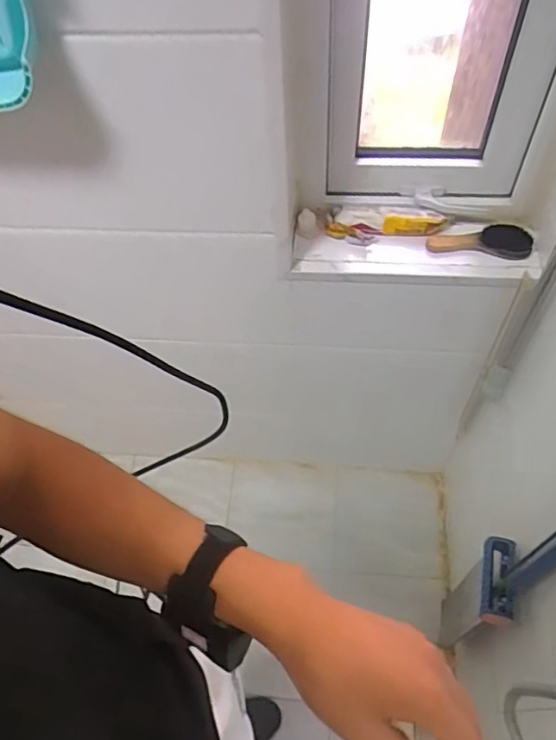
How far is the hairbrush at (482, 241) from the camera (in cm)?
89.4
